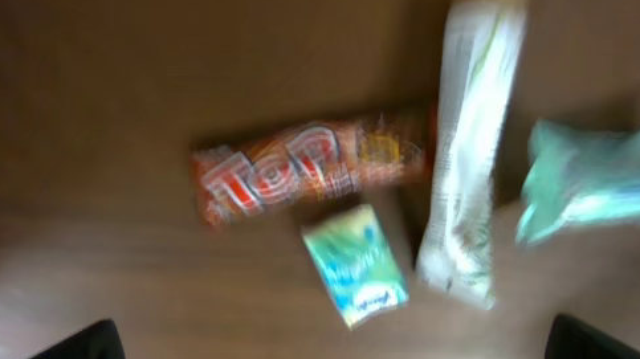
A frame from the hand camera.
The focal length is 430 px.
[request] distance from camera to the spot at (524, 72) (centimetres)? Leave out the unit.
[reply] 30.7
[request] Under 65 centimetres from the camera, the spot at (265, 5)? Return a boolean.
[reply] true
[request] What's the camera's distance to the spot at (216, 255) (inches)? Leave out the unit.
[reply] 12.4
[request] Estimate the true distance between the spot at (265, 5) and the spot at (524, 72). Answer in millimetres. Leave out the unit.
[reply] 189
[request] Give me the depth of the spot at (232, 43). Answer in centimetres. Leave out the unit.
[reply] 29.1
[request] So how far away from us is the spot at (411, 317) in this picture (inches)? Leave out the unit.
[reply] 13.1
